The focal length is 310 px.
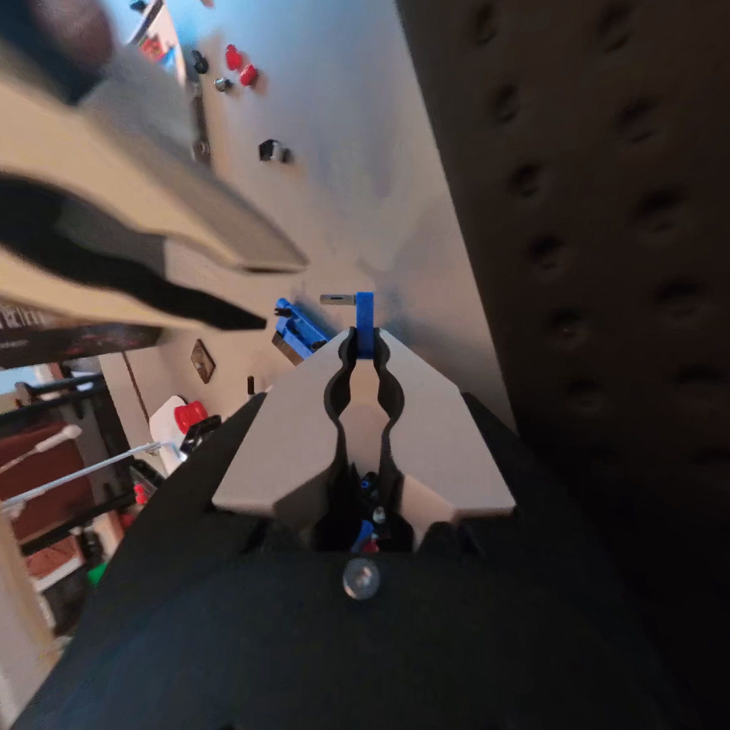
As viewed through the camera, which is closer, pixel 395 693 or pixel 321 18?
pixel 395 693

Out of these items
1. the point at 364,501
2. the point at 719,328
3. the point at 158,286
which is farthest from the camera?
the point at 364,501

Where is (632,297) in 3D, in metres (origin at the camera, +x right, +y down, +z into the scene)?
(0.071, -0.018, 0.082)

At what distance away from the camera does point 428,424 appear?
3.28 inches

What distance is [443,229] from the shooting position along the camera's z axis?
0.415ft

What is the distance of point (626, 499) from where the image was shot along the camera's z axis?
0.094 meters

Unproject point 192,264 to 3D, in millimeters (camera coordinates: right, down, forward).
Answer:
(-143, -83, 253)

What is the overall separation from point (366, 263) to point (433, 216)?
39mm

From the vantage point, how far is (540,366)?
100mm

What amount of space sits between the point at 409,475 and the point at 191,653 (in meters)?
0.046

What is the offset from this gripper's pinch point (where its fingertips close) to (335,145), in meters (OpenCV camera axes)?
(-0.014, -0.089, -0.005)

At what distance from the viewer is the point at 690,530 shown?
0.086 meters

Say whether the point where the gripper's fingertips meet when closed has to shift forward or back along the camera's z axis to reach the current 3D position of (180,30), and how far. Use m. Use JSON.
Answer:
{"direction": "forward", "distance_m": 0.040}

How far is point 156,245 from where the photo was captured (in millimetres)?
122

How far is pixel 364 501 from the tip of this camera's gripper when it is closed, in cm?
10.1

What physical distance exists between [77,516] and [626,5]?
1.616m

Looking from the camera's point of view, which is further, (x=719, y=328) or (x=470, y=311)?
(x=470, y=311)

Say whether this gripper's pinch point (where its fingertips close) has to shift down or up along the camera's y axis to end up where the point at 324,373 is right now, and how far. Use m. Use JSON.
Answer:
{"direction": "down", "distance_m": 0.018}

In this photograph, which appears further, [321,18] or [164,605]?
[321,18]

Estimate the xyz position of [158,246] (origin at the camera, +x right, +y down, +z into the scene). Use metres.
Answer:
(-0.083, -0.048, 0.123)

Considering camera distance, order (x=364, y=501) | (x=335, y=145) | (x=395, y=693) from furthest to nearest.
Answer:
(x=364, y=501), (x=335, y=145), (x=395, y=693)

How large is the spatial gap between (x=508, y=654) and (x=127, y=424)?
0.644 meters

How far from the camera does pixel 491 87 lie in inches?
3.48

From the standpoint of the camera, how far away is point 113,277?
0.346 ft

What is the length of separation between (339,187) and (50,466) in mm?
1471

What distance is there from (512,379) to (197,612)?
0.339 ft

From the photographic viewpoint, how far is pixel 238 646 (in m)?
0.042
